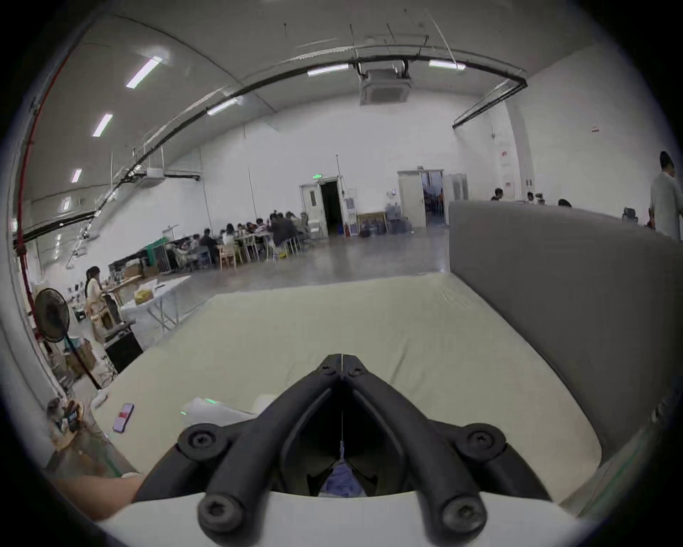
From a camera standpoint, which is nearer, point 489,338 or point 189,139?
point 489,338

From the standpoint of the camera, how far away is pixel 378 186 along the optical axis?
667.5 centimetres

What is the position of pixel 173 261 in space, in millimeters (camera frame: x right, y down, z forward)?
(-6711, -507, 6268)

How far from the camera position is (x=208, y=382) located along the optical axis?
619mm

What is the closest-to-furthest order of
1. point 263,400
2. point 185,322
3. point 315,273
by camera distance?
point 263,400 → point 185,322 → point 315,273

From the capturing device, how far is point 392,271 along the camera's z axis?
3079 millimetres

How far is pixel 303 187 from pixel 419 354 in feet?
24.21

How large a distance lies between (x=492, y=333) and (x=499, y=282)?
0.24m

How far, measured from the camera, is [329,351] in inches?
30.04

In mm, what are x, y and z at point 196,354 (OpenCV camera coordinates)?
(-726, 406, 797)

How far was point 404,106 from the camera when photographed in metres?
5.54

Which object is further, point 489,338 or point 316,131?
point 316,131

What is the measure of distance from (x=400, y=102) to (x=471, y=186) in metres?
4.71

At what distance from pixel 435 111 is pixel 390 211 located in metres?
4.55

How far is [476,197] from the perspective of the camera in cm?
627.3

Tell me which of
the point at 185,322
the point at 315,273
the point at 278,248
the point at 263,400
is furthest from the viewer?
the point at 278,248

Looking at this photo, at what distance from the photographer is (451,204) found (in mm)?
1166

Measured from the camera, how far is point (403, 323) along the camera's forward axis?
86.5 cm

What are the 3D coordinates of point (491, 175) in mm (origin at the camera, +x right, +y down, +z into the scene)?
(5817, -3827, 5859)

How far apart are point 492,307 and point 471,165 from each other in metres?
7.86

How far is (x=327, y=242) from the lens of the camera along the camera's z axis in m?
6.56

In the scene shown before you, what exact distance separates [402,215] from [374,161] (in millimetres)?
2184

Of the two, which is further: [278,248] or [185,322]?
[278,248]
